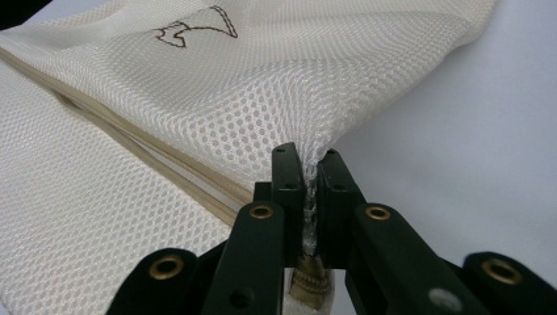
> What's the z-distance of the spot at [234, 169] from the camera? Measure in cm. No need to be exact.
12 centimeters, roughly.
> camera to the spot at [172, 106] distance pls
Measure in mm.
Approximately 155 millimeters.
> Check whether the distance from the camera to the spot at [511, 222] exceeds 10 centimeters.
yes
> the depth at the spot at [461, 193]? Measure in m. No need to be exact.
It's 0.17 meters away.
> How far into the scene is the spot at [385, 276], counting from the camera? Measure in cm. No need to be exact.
Close to 5 centimeters.
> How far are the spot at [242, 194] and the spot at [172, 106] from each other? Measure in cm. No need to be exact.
The distance is about 7 centimeters.
